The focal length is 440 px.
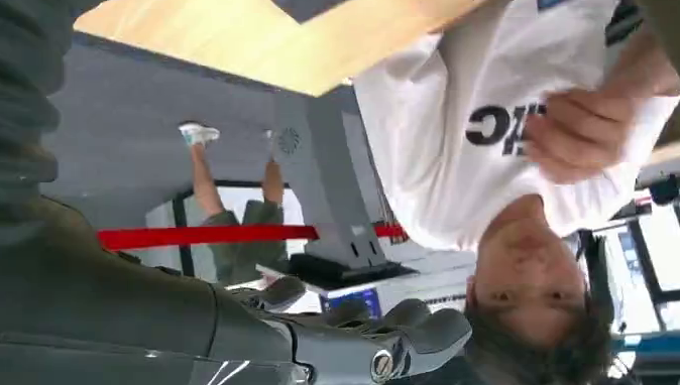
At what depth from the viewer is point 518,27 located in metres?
0.545

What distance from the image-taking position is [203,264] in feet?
11.227

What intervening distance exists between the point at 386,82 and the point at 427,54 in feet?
0.198

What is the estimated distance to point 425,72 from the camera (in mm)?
552

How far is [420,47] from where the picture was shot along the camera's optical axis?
0.545 metres

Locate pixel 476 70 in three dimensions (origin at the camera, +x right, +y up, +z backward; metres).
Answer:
(0.176, 0.158, -0.557)

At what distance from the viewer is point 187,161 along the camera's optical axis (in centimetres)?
292.7

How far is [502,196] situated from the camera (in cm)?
60.5

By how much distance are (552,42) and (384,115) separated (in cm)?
23.9

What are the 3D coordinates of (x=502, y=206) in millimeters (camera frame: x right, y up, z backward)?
(230, -19, -608)

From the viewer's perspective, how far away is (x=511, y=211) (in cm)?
60.3

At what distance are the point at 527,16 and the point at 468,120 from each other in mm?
144

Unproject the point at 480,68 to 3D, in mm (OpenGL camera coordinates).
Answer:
(181, 160, -556)

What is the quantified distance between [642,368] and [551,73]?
561.0cm

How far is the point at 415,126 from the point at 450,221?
0.149 m

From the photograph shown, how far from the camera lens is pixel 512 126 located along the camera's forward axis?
1.907 ft

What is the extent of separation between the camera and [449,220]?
2.064ft
